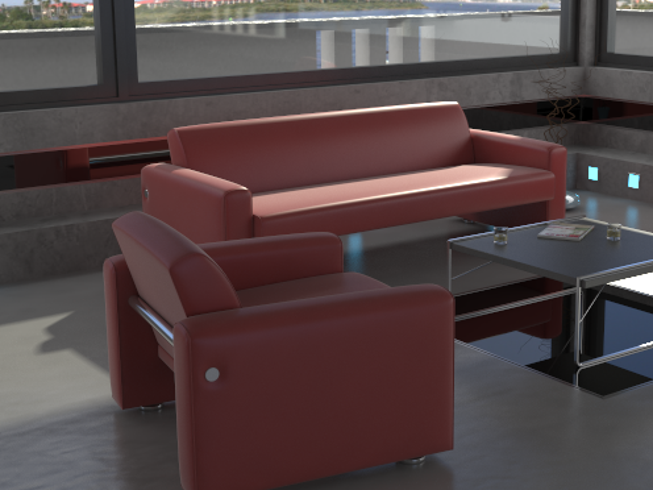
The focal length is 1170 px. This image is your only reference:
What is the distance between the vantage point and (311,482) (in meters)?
4.28

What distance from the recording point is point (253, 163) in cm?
719

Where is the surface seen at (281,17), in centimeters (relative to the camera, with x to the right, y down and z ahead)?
(-32, -161, 828)

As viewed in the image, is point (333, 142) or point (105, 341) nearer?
point (105, 341)

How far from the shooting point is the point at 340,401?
4158 millimetres

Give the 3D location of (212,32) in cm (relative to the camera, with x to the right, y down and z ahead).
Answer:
(-78, -146, 800)

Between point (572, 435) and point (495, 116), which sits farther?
point (495, 116)

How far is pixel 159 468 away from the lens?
14.5ft

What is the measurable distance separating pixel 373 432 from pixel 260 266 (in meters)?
1.07

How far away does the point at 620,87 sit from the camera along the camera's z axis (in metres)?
9.57

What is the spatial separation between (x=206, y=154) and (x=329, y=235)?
2.05m

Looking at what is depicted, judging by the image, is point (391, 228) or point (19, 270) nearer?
point (19, 270)

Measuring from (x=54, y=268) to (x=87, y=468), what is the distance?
2.93 m

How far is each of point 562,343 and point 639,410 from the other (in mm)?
916

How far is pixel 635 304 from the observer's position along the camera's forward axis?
6366 mm

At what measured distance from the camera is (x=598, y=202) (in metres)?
9.07

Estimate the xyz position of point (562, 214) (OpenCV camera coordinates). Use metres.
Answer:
(1.58, -0.21, 7.73)

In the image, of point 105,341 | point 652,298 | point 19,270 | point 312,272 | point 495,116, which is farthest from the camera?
point 495,116

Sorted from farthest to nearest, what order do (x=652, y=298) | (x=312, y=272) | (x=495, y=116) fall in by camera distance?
(x=495, y=116) → (x=652, y=298) → (x=312, y=272)

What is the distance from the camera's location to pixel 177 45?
310 inches

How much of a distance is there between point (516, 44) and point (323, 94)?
6.77ft

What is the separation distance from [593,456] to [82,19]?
456 cm

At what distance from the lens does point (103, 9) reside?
748cm
